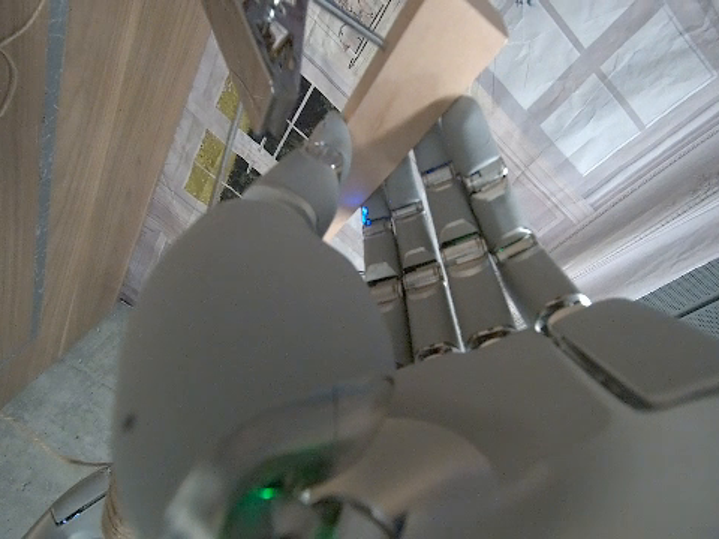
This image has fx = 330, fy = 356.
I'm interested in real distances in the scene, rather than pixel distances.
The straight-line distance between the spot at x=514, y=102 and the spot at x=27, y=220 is sixty-nine centimetres.
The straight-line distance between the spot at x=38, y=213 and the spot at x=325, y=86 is forty-four centimetres.
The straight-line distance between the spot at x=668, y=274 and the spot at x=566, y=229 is twenty-one centimetres.
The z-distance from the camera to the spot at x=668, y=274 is fifty-eight centimetres.
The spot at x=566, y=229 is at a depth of fifty-eight centimetres.
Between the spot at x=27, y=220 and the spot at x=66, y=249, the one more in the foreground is the spot at x=27, y=220.
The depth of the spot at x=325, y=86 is fifty-five centimetres.
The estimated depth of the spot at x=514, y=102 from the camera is forty-nine centimetres.
